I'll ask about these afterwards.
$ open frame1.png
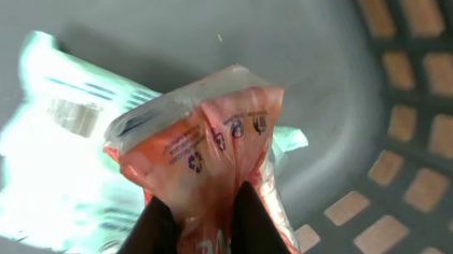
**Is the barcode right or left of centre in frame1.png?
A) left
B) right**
A) left

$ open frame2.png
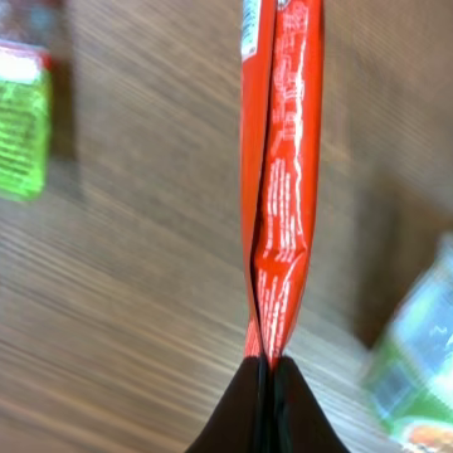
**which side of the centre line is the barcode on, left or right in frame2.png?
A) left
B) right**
B) right

